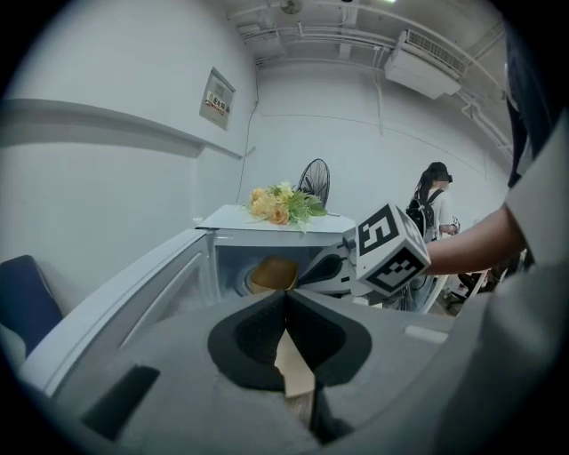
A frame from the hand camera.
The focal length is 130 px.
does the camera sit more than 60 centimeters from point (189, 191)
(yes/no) Yes
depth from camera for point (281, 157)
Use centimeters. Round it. About 163 centimeters
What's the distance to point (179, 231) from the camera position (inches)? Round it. About 41 inches
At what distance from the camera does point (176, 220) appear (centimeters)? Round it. About 99 centimeters
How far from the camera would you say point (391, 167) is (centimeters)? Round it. About 141 centimeters
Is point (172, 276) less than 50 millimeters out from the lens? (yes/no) No
